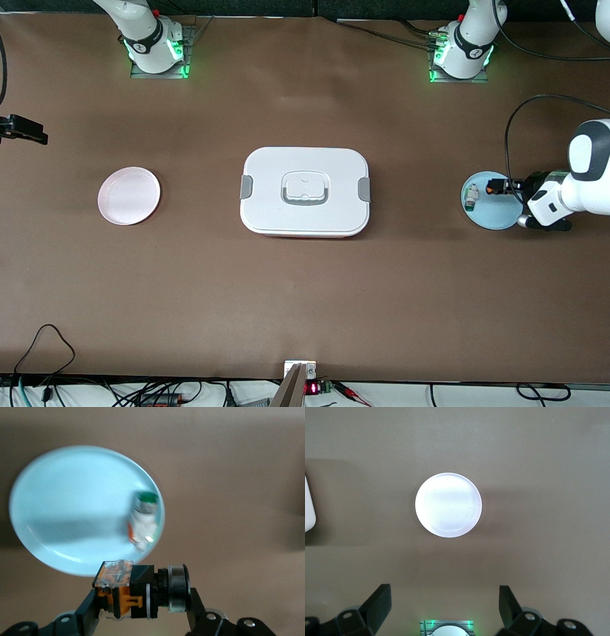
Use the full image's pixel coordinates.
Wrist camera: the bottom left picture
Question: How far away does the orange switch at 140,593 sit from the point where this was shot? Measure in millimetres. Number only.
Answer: 131

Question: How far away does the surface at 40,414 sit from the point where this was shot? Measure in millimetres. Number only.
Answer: 202

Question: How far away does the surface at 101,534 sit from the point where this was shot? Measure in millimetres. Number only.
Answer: 285

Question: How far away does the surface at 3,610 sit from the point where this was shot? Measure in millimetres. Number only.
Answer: 314

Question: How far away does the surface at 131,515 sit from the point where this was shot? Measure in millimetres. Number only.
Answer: 270

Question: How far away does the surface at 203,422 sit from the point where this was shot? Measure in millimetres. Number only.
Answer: 240

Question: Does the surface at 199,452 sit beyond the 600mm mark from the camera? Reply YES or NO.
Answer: NO.

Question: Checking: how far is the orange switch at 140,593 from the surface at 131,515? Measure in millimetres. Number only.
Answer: 151

